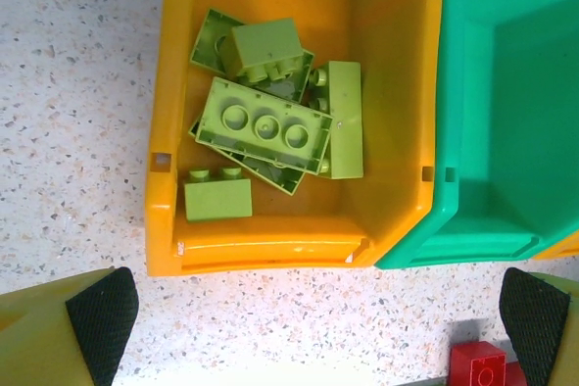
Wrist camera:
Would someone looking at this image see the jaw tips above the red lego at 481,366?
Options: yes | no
yes
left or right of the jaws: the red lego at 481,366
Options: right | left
right
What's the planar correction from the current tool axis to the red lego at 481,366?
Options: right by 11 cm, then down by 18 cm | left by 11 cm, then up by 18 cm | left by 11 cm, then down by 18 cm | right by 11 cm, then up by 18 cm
right by 11 cm, then down by 18 cm
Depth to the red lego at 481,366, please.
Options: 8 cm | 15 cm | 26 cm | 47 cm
26 cm
